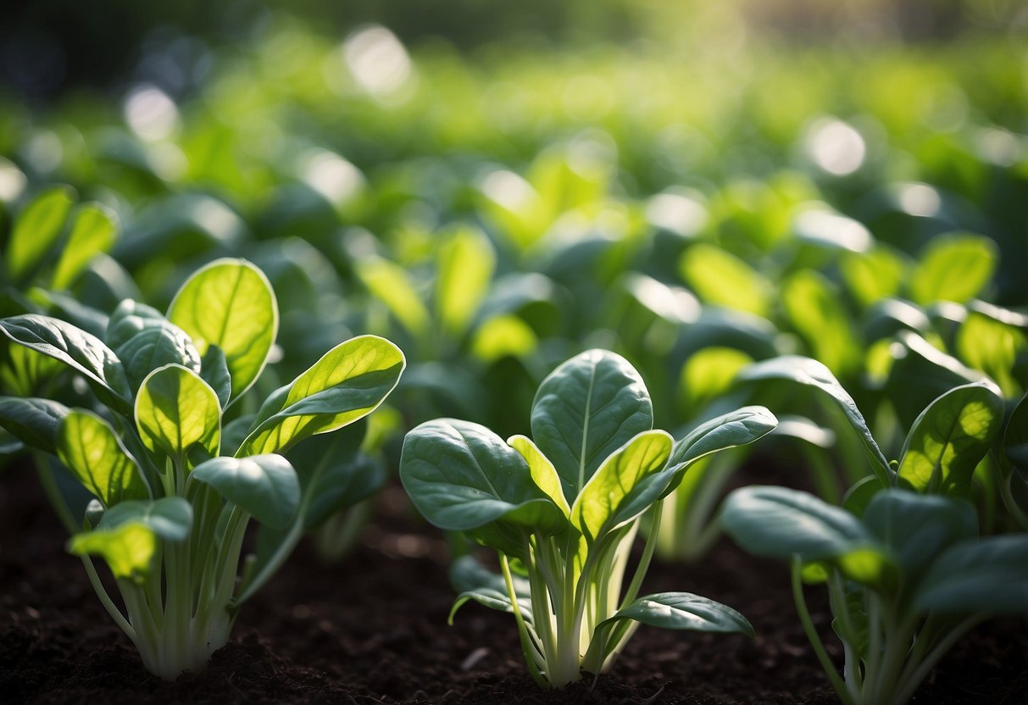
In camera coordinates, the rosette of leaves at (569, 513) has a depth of 0.572 m.
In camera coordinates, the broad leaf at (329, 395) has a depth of 0.568 m.
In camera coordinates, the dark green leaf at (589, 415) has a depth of 0.597 m.
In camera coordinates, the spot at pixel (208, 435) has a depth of 0.570 m.
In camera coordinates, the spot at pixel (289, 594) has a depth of 0.766 m.
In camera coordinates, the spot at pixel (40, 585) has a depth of 0.735 m.
